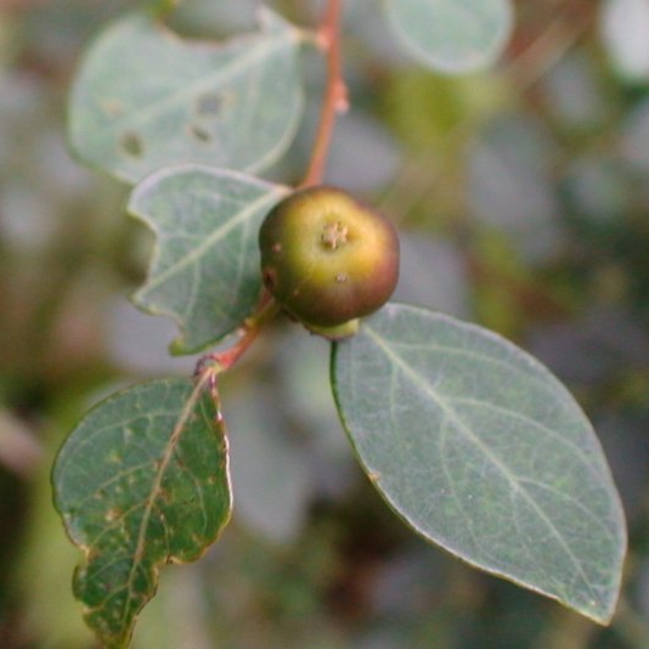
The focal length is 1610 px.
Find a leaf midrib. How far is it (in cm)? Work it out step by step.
Position in the image: (484, 449)
Opposite edges: (367, 327), (600, 602)
Size in the image = √((600 - 367)² + (602 - 327)²) = 360 px
Real size ≈ 3.0 cm
Distance from the camera = focal length · real size / size in the image = 1610 · 3.0 / 360 = 13.4 cm
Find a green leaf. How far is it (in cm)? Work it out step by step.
Position in the image: (483, 455)
Opposite edges: (361, 331), (616, 588)
Size in the image = √((616 - 361)² + (588 - 331)²) = 362 px
Real size ≈ 3.0 cm
Distance from the camera = focal length · real size / size in the image = 1610 · 3.0 / 362 = 13.3 cm
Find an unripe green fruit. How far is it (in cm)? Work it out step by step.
Position in the image: (328, 259)
Opposite edges: (287, 197), (365, 315)
Size in the image = √((365 - 287)² + (315 - 197)²) = 141 px
Real size ≈ 1.1 cm
Distance from the camera = focal length · real size / size in the image = 1610 · 1.1 / 141 = 12.6 cm
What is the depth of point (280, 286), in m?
0.128
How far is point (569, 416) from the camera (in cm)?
13.4
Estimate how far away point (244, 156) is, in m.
0.165
